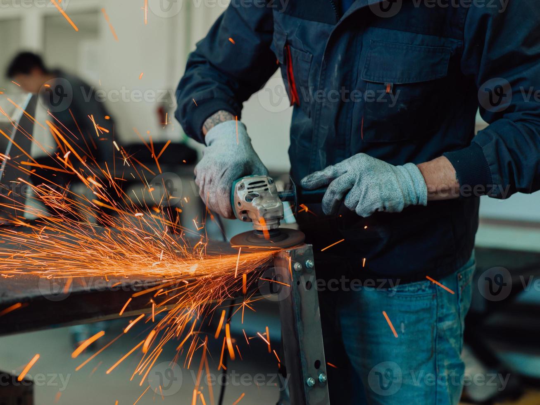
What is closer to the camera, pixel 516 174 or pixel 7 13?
pixel 516 174

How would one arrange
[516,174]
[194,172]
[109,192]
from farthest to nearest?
[109,192] → [194,172] → [516,174]

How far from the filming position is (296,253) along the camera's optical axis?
0.97 m

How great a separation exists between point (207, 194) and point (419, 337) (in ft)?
2.19

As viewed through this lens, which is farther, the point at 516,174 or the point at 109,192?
the point at 109,192

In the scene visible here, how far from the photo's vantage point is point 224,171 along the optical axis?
4.12 feet

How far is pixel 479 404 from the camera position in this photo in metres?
2.27

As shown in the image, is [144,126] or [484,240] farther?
[144,126]

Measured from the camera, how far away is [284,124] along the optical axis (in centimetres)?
387

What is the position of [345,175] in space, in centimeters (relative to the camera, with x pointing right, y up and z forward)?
(17, 6, 112)

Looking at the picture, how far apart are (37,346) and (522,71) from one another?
3.25 meters

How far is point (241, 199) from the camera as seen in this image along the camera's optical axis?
1119 mm

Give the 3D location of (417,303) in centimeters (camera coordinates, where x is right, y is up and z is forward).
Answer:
(38, -26, 125)

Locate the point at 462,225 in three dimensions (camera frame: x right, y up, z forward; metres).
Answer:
(0.52, -0.06, 1.31)

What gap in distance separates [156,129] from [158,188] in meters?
0.68

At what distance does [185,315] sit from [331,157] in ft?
1.87

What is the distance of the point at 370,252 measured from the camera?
1.28m

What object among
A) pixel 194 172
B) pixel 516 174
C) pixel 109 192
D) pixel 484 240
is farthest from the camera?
pixel 109 192

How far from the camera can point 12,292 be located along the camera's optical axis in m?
0.89

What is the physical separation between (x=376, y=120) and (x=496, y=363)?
173 cm

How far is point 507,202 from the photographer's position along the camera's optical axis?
2955 mm

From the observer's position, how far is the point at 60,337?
333 cm

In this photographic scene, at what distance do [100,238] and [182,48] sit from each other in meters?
3.42
